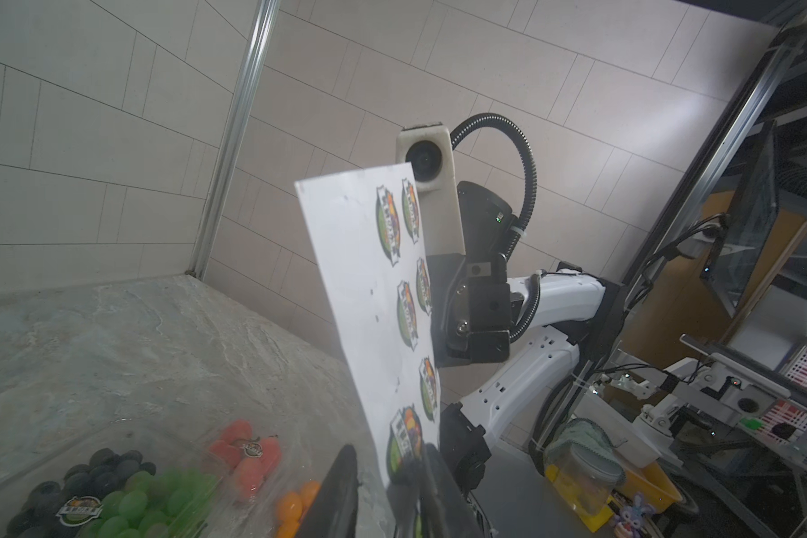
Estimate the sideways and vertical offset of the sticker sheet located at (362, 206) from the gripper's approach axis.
left 0.3in and up 2.7in
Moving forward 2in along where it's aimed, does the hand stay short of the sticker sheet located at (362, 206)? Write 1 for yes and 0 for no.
0
